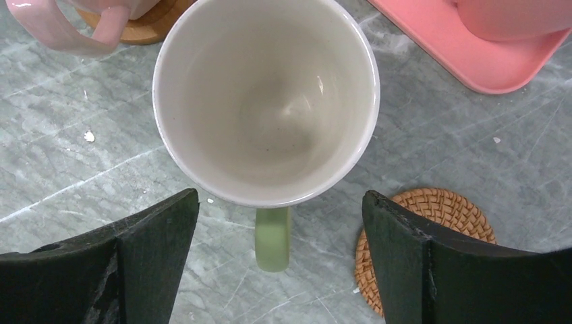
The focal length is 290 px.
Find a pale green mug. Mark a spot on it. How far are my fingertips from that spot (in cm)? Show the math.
Where the fingertips would meet: pixel (280, 197), depth ~ 14.9 cm
Pale green mug: pixel (249, 54), depth ~ 14.1 cm
Ahead = object depth - fingertip depth = 14.1 - 14.9 = -0.8 cm
Right of the fingertips ~ -1.5 cm
Down from the fingertips ~ -7.0 cm
Distance = sqrt(ahead**2 + right**2 + down**2) = sqrt((-0.8)**2 + (-1.5)**2 + (-7.0)**2) = 7.2 cm
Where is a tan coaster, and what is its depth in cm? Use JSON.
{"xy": [436, 204], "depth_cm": 21.5}
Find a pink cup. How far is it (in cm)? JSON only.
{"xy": [38, 15], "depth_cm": 10.5}
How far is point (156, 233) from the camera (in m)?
0.10
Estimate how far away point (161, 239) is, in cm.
10.9
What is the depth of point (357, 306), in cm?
22.1
